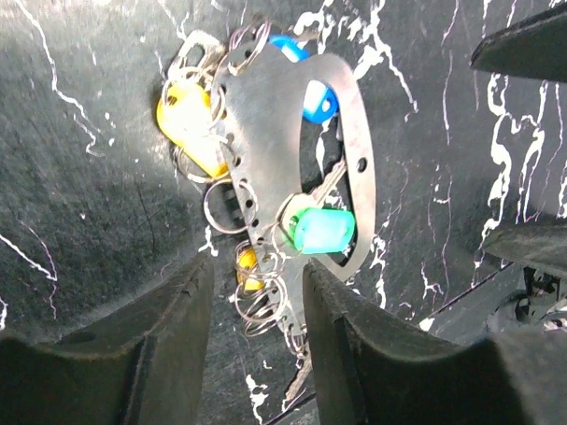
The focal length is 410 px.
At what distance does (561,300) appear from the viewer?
39.8cm

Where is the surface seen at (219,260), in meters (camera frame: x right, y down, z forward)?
(-0.029, 0.022, 0.185)

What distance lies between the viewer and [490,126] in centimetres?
26.8

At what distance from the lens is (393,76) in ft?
0.682

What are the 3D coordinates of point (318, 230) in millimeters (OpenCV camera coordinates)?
(16, 9, 197)

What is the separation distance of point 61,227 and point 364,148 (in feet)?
0.479

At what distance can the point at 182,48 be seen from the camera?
0.479ft

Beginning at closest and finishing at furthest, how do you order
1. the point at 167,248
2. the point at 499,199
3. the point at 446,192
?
the point at 167,248, the point at 446,192, the point at 499,199

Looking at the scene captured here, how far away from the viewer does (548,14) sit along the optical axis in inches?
5.93

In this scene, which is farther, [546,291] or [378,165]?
[546,291]

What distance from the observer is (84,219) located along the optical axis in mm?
146

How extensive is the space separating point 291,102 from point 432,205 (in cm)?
13.1

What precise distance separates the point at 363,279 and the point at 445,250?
7.6 centimetres

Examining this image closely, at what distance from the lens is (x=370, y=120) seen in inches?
8.21

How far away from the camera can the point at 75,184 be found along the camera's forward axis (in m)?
0.140

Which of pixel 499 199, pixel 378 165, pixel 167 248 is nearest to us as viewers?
pixel 167 248

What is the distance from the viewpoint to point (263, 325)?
21.3 cm

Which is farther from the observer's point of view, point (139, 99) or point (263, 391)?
point (263, 391)

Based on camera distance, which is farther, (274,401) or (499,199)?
(499,199)

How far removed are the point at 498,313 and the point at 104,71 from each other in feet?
1.233

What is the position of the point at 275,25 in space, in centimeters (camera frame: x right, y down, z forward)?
(-0.4, -7.6, 16.4)

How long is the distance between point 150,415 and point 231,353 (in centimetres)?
14.9

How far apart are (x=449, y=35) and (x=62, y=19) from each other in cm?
19.0
